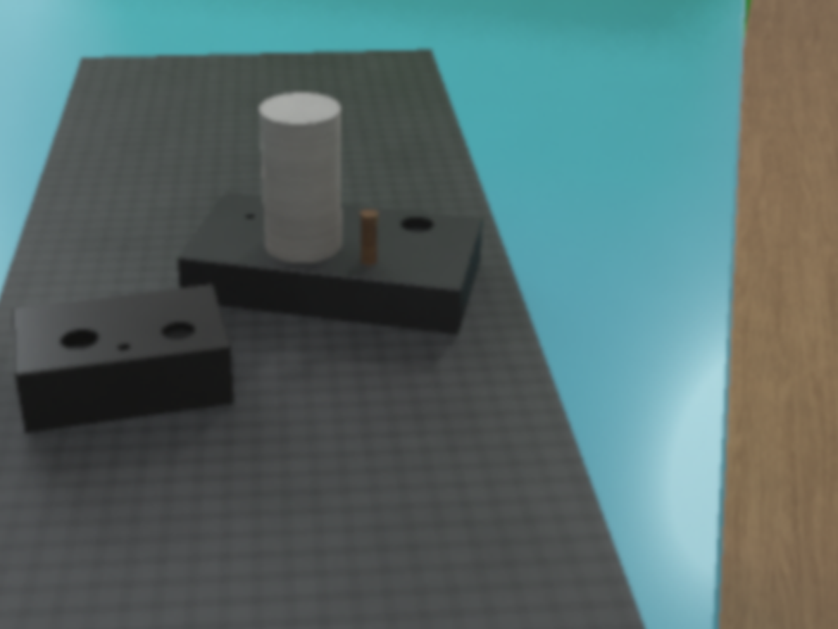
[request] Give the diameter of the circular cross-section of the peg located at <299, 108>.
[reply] 3.3 centimeters
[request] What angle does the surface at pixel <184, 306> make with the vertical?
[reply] 90 deg
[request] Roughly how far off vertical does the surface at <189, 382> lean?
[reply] 0 deg
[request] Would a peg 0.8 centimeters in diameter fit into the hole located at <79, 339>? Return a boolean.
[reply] true
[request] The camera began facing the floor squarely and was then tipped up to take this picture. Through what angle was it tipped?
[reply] 59 deg
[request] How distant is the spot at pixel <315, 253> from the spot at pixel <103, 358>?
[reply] 11.0 centimeters
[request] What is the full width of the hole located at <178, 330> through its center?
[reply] 1.3 centimeters
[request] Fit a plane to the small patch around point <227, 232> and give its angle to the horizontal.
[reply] 0 deg
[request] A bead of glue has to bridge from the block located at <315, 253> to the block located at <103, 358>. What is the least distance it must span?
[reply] 2.6 centimeters
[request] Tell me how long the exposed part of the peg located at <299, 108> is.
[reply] 6.3 centimeters
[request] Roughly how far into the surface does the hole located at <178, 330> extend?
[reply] 0.4 centimeters
